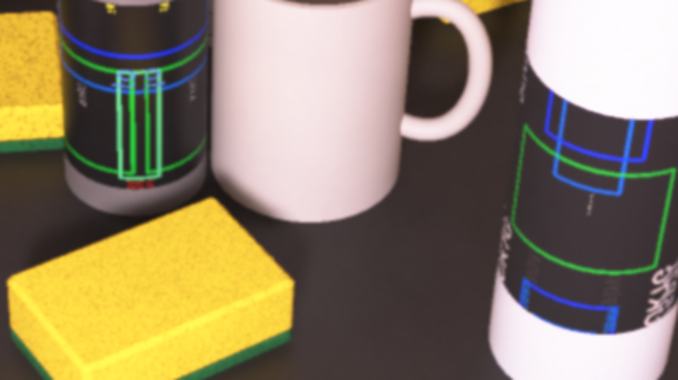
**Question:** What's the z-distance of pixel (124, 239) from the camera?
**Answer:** 0.885 meters

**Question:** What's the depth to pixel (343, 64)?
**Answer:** 0.897 meters

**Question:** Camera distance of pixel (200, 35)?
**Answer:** 0.908 meters

